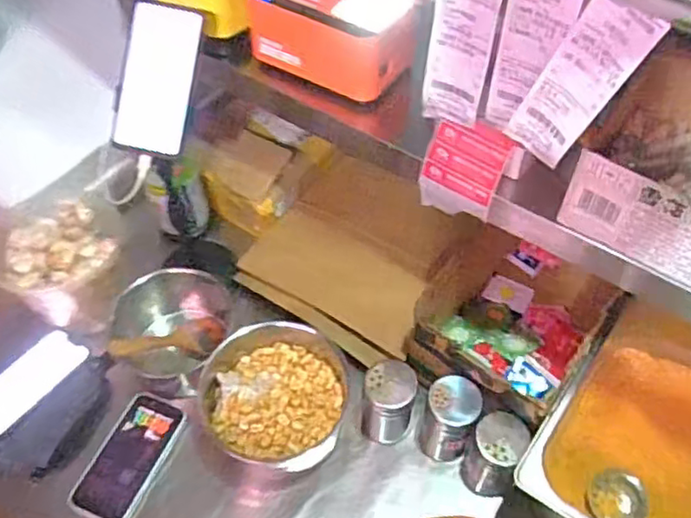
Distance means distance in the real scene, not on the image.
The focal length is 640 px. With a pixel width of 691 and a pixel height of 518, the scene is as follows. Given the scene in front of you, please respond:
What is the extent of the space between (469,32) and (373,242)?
478 mm

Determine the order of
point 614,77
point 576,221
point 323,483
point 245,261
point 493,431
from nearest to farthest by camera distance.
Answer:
1. point 614,77
2. point 576,221
3. point 493,431
4. point 323,483
5. point 245,261

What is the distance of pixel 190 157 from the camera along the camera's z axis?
3.099 feet

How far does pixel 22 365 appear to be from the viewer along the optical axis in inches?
33.93

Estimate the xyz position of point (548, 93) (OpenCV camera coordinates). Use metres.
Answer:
(0.161, -0.131, 0.503)

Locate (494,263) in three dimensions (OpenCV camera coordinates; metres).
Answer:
(0.225, 0.007, 0.959)

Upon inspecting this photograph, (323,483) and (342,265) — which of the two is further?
(342,265)

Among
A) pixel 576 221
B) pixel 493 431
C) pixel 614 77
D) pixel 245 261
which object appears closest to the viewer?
pixel 614 77

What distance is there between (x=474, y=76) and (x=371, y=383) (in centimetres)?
37.6

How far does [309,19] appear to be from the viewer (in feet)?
2.301

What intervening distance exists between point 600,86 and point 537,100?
5.7cm

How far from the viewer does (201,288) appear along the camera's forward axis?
0.885m

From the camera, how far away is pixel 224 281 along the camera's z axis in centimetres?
93.2

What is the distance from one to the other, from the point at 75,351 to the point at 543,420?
1.972 ft

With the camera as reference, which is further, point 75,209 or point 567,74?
point 75,209

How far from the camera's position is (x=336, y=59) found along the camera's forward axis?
2.346 ft

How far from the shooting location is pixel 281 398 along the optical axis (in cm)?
79.5

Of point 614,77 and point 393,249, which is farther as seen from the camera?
point 393,249

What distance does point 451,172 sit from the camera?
67.7 centimetres

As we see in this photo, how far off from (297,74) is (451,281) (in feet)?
1.254

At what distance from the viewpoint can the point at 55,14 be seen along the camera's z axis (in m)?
2.180

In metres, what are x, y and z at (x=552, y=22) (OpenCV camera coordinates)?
(0.155, -0.177, 0.473)

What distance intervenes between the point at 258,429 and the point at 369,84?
418mm
